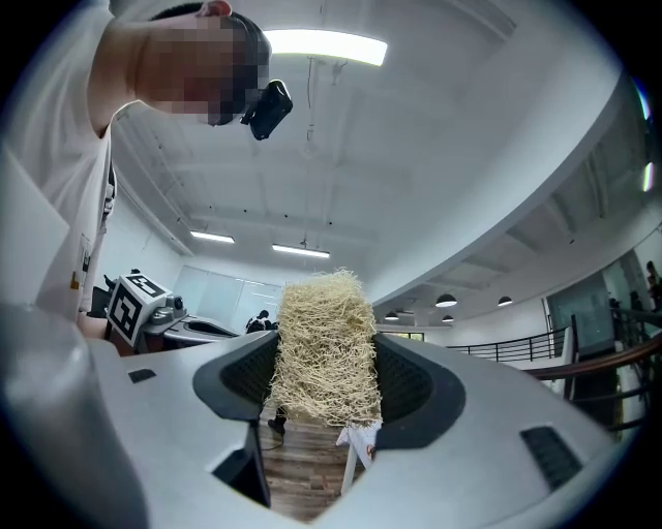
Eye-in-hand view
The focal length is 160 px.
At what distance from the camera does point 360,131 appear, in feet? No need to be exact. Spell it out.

Six feet

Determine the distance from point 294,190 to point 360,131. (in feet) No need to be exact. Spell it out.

Five feet

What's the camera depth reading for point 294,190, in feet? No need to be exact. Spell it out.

Ten feet

